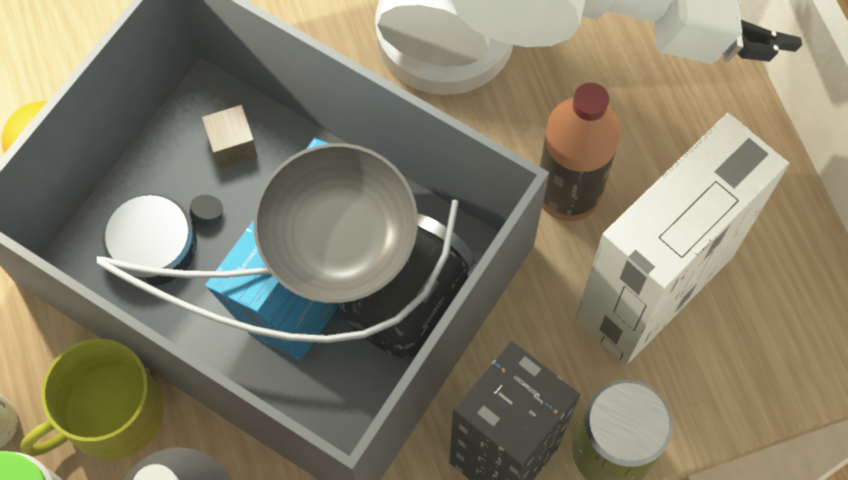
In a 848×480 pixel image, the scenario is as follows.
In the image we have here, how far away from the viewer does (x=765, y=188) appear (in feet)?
3.496

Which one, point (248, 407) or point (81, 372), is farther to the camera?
point (81, 372)

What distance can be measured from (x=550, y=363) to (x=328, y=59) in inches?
13.68

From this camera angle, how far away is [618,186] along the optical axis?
1.297 meters

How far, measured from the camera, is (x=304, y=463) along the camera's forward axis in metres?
1.155

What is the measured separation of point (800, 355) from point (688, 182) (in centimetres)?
26.9

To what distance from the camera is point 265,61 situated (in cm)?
125.6

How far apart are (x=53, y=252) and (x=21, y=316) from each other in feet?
0.224

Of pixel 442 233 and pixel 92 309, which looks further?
pixel 442 233

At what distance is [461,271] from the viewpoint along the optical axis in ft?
3.918

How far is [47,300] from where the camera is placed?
4.050 feet

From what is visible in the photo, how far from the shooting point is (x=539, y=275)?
1.264 m

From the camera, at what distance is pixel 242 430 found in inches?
47.60

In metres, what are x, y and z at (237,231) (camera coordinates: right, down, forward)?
(-0.181, -0.008, 1.278)

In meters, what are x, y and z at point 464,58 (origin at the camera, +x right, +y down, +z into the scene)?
(0.039, -0.175, 1.275)

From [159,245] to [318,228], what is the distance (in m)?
0.176

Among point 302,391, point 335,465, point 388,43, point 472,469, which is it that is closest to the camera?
point 335,465

